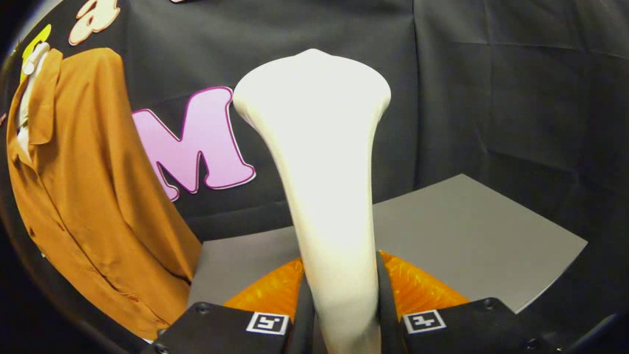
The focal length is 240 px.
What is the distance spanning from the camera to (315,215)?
113 millimetres

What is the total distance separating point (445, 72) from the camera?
669 millimetres

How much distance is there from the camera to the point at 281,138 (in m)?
0.12

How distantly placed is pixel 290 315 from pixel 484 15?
2.892 feet

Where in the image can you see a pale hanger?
[30, 68]

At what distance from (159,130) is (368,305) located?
26.34 inches

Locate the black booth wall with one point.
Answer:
(519, 69)

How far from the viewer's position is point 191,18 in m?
0.47

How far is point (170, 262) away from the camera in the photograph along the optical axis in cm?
27.9

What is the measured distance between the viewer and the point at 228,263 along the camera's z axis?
1.091 feet

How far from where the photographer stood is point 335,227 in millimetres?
111

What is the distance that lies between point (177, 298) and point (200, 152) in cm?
46.2

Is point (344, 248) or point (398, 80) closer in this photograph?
point (344, 248)

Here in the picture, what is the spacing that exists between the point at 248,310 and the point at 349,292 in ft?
0.16

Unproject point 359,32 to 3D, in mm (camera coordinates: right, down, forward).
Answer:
(128, -517, 623)

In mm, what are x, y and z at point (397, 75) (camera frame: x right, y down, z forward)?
(278, -396, 726)

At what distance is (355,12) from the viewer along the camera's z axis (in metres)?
0.58

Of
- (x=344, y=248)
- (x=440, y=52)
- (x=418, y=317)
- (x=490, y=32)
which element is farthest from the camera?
(x=440, y=52)

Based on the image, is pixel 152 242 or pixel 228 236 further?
pixel 228 236
